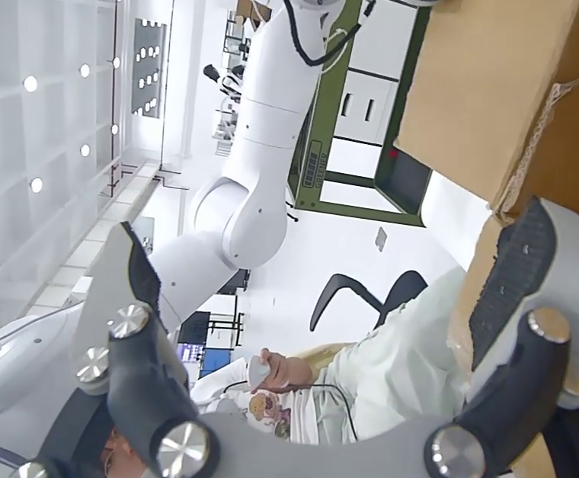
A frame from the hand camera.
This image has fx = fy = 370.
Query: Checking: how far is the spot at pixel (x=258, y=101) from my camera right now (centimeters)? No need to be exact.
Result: 40 centimeters
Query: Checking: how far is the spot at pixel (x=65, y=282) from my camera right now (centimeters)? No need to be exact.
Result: 669 centimeters
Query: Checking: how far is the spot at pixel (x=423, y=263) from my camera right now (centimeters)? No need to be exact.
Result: 175 centimeters
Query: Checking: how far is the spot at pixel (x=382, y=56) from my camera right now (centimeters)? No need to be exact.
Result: 161 centimeters
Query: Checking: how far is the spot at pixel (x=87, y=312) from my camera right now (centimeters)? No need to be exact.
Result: 10 centimeters
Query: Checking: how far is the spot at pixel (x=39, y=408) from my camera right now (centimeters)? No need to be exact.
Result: 34 centimeters
